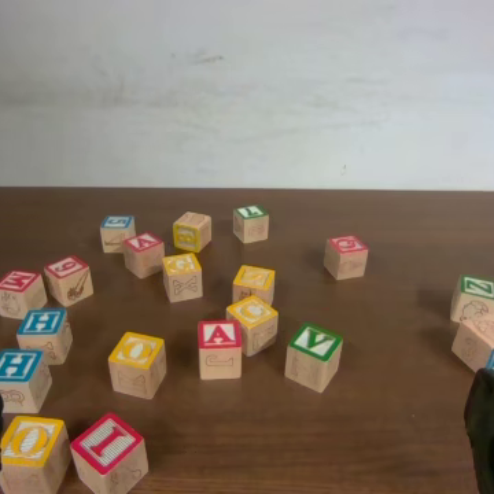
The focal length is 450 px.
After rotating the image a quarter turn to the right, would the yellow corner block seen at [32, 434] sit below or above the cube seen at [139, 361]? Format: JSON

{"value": "above"}

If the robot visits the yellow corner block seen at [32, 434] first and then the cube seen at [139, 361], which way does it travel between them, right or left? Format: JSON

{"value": "right"}

